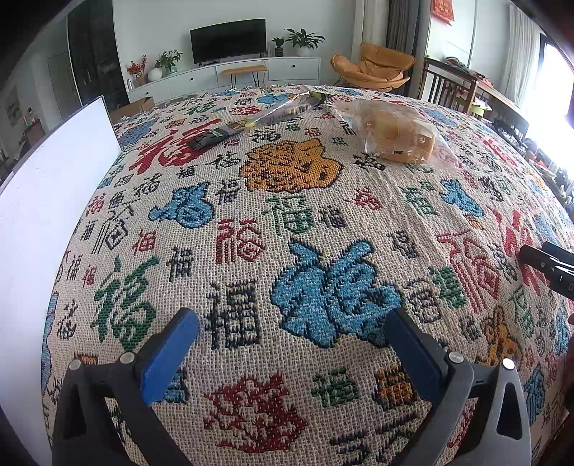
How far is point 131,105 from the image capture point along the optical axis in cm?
153.3

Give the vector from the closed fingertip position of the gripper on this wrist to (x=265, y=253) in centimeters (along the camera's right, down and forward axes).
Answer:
(-1.4, -3.0, 0.2)

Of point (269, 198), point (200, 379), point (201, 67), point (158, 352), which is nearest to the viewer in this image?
point (158, 352)

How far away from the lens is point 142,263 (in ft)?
0.42

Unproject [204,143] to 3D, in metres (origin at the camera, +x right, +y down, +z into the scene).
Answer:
(-0.094, -0.113, 0.211)

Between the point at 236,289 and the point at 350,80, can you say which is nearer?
the point at 236,289

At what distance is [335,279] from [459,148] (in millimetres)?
320

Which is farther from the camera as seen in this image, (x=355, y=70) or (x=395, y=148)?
(x=355, y=70)

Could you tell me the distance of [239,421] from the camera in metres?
0.08

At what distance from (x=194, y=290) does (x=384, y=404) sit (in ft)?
0.39

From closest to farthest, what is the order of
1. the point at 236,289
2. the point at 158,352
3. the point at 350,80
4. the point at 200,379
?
1. the point at 158,352
2. the point at 200,379
3. the point at 236,289
4. the point at 350,80

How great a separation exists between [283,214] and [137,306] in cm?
11.5

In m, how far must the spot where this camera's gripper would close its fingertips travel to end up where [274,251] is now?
0.03

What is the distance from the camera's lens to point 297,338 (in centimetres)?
10.3

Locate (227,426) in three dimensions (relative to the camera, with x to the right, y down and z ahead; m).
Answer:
(-0.029, 0.084, 0.074)

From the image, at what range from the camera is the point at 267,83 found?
1981 mm

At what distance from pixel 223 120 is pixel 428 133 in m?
0.26

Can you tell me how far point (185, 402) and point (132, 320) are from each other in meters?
0.06

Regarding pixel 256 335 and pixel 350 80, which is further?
pixel 350 80

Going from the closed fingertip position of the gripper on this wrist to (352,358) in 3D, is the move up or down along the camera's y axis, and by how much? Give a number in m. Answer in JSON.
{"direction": "down", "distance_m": 0.020}

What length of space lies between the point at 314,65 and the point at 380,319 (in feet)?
8.94

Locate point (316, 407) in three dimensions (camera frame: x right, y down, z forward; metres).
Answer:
(0.012, 0.074, 0.082)

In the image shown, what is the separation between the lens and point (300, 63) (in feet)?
6.03

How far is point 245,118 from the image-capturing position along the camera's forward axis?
0.24 metres

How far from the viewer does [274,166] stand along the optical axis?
0.611 feet

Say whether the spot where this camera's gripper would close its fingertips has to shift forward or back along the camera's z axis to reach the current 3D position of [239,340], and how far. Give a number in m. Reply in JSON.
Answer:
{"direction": "back", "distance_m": 0.029}

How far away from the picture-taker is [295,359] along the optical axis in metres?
0.10
